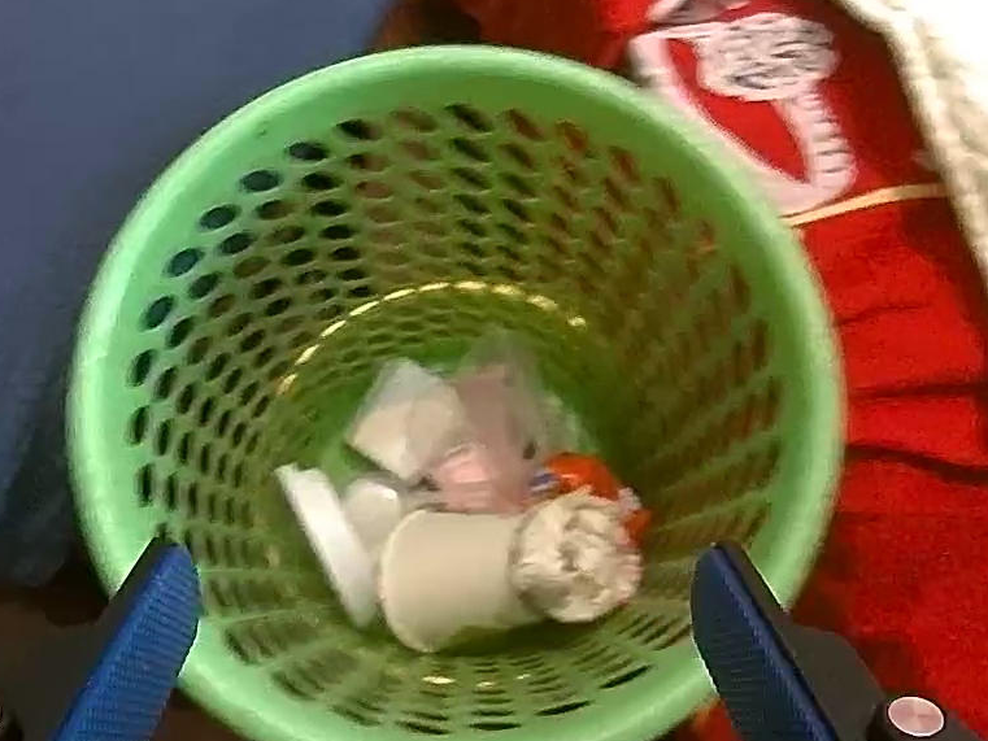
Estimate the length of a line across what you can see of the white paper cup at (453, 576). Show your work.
Real span ≈ 6.2 cm
Edges: (448, 513), (459, 633)
Apparent span = sqrt((459 - 448)^2 + (633 - 513)^2) = 121 px
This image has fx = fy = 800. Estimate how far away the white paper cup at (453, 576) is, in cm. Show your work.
Depth = focal length * real span / apparent span = 800 * 6.2 / 121 = 41.0 cm
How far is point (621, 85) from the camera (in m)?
0.296
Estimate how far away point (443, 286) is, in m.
0.451
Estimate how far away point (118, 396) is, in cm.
27.1
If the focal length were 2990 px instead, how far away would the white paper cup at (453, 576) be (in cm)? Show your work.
Depth = focal length * real span / apparent span = 2990 * 6.2 / 121 = 153.2 cm
